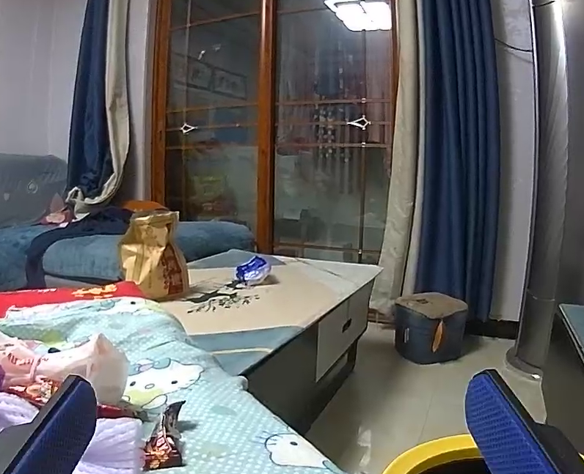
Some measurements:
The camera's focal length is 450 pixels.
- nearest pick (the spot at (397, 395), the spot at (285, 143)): The spot at (397, 395).
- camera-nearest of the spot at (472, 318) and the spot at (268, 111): The spot at (472, 318).
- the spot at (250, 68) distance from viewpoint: 8.8 ft.
